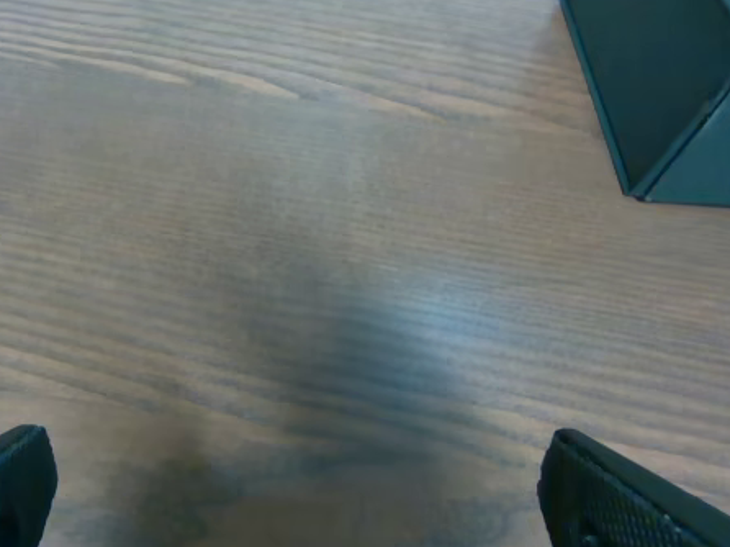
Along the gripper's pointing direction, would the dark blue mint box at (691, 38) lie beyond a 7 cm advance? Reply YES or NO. YES
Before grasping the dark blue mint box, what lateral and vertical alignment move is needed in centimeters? Right 17.2 cm, then up 6.1 cm
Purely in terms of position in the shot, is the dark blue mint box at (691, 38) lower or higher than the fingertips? Higher
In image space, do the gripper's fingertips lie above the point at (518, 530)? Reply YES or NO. YES
